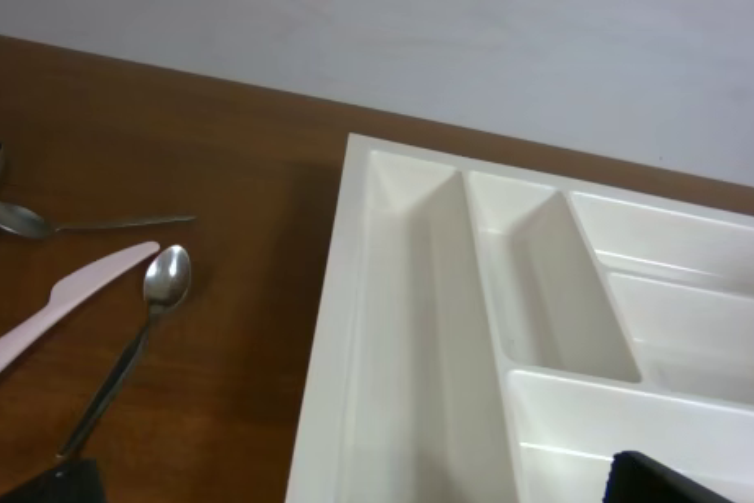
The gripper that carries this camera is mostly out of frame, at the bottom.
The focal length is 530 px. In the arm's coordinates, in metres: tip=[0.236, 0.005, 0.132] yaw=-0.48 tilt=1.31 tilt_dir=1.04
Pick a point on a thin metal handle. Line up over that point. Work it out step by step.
Thin metal handle: pixel (105, 394)
Where the gripper would land: below the image
Offset right in the image ≈ -0.100 m
Offset up in the image ≈ 0.114 m
Image right, in the arm's axes = (cos(yaw), sin(yaw)) = (cos(-0.48), sin(-0.48)) = (0.887, -0.462)
Image up, in the arm's axes = (-sin(yaw), cos(yaw)) = (0.462, 0.887)
Move = offset right × image right + offset up × image up = -0.100 × (0.887, -0.462) + 0.114 × (0.462, 0.887) = (-0.036, 0.147) m
Goal = tip + move = (0.236, 0.005) + (-0.036, 0.147) = (0.200, 0.152) m
Distance to move = √((-0.036)² + 0.147²) = 0.151 m
Lined up to begin with (within 0.02 m)? 0.151 ≥ 0.02, so no
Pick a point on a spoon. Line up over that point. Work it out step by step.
Spoon: pixel (167, 280)
Where the gripper would land: below the image
Offset right in the image ≈ -0.089 m
Offset up in the image ≈ 0.186 m
Image right, in the arm's axes = (cos(yaw), sin(yaw)) = (cos(-0.48), sin(-0.48)) = (0.887, -0.462)
Image up, in the arm's axes = (-sin(yaw), cos(yaw)) = (0.462, 0.887)
Move = offset right × image right + offset up × image up = -0.089 × (0.887, -0.462) + 0.186 × (0.462, 0.887) = (0.007, 0.206) m
Goal = tip + move = (0.236, 0.005) + (0.007, 0.206) = (0.243, 0.211) m
Distance to move = √(0.007² + 0.206²) = 0.206 m
Lined up to begin with (within 0.02 m)? 0.206 ≥ 0.02, so no
